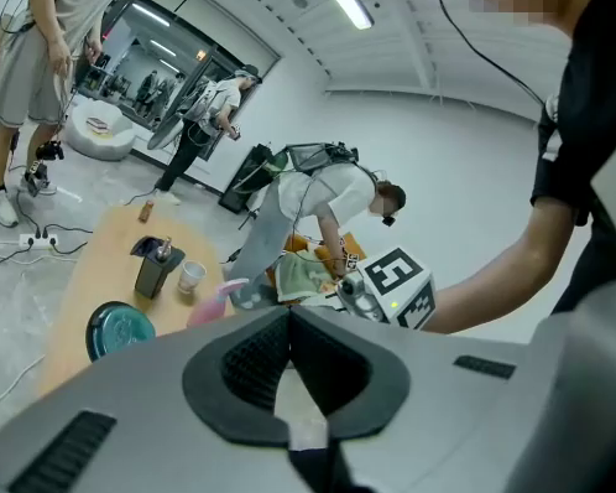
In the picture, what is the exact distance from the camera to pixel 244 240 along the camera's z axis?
2137 millimetres

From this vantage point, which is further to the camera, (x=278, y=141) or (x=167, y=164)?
(x=278, y=141)

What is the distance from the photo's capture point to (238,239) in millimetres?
2057

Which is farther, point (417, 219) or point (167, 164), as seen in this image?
point (167, 164)

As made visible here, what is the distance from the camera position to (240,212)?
2.716 m

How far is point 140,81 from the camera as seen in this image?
1.428m

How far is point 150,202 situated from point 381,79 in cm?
291.9

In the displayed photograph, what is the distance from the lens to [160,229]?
0.627m

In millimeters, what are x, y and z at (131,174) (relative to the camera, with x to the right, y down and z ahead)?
(-1989, -760, 1471)

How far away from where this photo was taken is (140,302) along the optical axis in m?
0.372

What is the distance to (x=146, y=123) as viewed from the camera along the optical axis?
70.45 inches

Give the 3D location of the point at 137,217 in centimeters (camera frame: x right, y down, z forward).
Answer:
(-68.1, -9.6, 57.0)

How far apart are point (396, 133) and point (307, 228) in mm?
1558

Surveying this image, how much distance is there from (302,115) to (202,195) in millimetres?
2114

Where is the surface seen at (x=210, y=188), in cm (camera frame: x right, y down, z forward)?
(-155.3, -89.9, 264.4)

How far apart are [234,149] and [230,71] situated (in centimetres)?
125.0

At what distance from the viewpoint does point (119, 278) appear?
36.3 centimetres

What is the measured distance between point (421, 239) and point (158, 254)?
5.838ft

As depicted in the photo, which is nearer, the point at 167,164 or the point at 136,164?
the point at 136,164

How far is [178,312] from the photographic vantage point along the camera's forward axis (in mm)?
446

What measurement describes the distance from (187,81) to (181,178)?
1.486m
